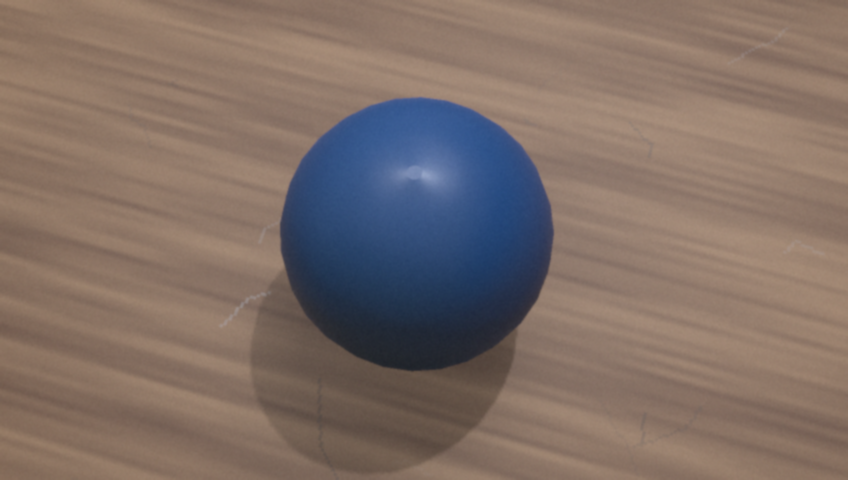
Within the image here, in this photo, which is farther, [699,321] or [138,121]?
[138,121]

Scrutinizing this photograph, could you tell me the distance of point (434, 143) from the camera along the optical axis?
22.8 cm

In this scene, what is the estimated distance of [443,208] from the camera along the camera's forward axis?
0.223 meters

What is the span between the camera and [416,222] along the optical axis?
0.223m

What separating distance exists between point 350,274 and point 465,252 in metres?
0.022

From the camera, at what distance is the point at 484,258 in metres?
0.226

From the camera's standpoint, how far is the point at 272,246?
28.1 centimetres

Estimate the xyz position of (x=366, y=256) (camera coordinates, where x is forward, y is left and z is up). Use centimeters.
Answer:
(22.5, 1.1, -0.3)

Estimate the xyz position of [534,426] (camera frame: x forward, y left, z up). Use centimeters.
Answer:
(26.3, -2.4, -4.1)

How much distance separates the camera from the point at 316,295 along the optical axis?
23.4 centimetres

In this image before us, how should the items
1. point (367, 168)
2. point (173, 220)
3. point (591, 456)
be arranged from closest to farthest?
point (367, 168) → point (591, 456) → point (173, 220)

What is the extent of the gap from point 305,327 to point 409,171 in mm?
63

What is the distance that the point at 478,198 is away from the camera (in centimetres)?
22.6

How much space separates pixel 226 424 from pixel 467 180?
0.270 ft

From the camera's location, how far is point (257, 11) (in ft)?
1.009

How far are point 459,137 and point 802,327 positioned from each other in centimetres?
9.7

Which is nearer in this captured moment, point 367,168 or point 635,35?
point 367,168
